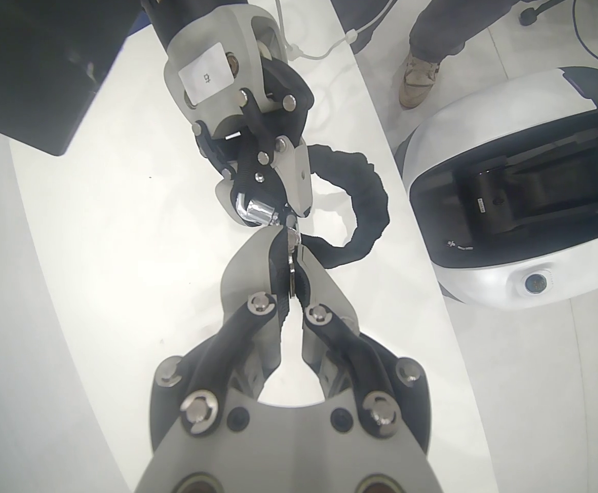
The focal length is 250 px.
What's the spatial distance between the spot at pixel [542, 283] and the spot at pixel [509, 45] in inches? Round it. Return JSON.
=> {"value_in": 38}
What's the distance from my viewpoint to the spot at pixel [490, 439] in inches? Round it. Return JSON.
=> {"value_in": 37}
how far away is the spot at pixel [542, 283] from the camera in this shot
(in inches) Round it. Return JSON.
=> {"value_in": 23}
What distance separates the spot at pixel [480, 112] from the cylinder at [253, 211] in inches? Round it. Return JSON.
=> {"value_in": 28}
